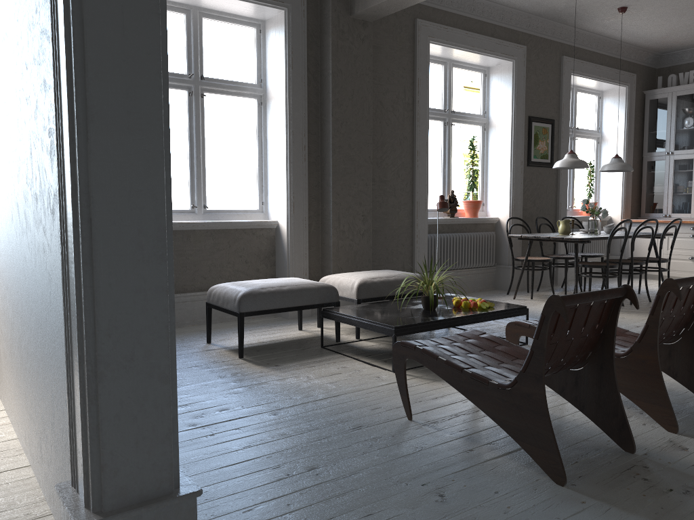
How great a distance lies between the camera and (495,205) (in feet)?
24.6

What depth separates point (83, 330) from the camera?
1407 mm

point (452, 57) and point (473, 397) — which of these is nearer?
point (473, 397)

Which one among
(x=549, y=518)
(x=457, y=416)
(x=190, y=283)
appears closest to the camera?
(x=549, y=518)

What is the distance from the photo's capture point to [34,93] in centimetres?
187

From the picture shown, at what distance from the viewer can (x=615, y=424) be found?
2.59m

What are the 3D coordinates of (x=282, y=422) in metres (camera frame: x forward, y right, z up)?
(2.89, -0.44, -0.78)

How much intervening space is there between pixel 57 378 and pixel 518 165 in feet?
20.8

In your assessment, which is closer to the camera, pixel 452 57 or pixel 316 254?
pixel 316 254

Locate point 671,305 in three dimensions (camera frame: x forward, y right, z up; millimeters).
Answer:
(2941, 1465, -224)

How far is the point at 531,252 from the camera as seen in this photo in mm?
7658

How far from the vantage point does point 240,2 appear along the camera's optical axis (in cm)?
510

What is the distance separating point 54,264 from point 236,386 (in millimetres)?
1872

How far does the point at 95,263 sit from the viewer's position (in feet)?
4.52

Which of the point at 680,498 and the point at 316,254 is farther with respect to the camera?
the point at 316,254

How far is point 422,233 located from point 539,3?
9.55 feet

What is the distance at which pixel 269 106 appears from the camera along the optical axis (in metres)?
5.62

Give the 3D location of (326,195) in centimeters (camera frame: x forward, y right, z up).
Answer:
(559, -43, 60)

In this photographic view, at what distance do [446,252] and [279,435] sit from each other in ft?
14.6

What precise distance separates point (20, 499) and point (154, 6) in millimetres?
1769

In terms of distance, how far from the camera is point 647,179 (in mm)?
8976

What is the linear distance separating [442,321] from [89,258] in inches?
113

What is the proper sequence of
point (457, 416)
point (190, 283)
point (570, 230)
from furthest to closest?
point (570, 230) → point (190, 283) → point (457, 416)
